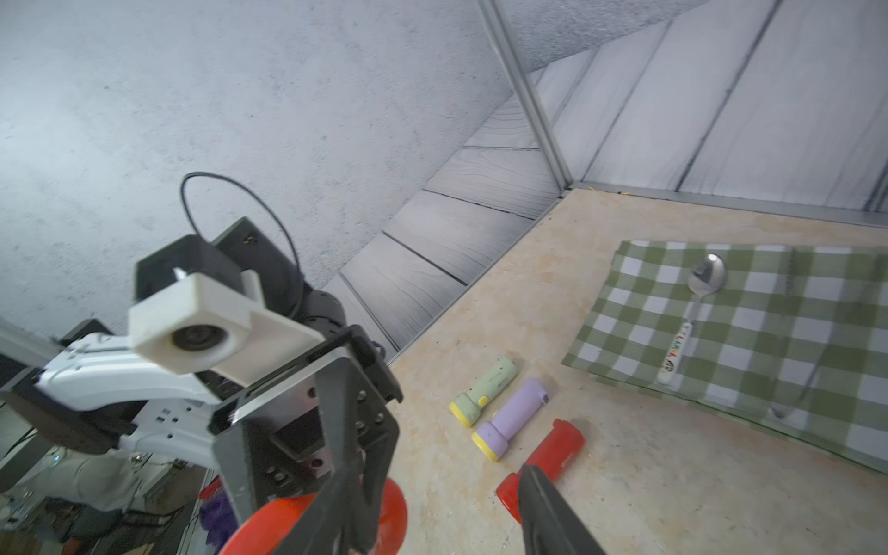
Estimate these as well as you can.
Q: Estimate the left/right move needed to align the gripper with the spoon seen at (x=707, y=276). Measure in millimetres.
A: 332 right
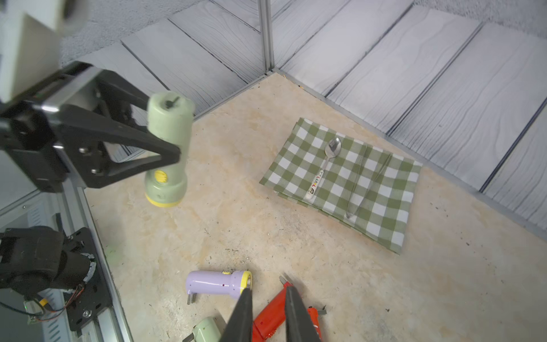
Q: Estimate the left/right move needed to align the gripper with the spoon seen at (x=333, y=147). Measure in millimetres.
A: 154 right
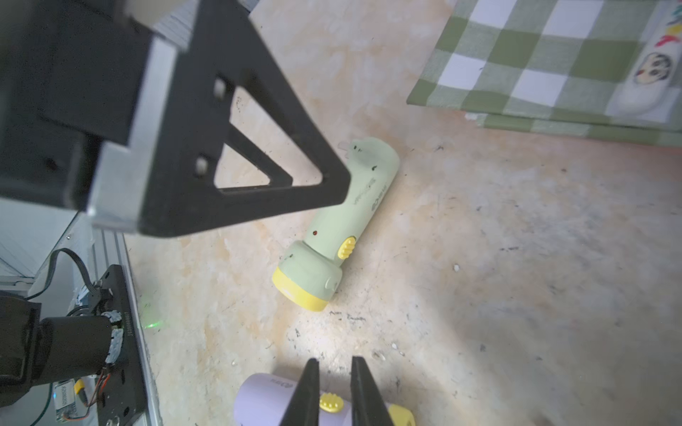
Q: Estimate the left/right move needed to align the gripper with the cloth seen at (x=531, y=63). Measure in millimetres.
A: 121 right
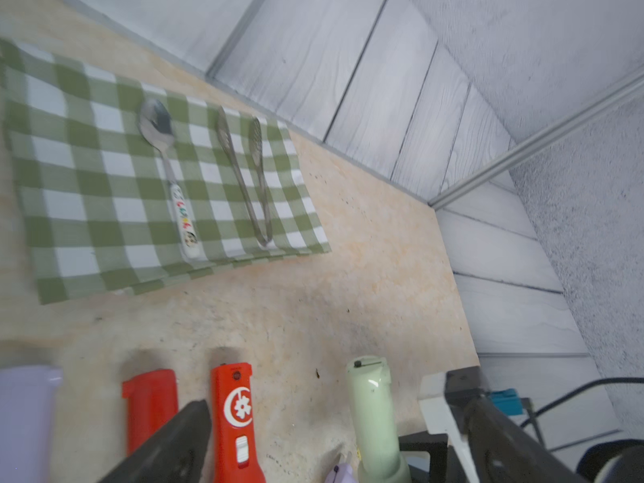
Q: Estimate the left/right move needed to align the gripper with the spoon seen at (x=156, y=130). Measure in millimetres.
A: 195 left
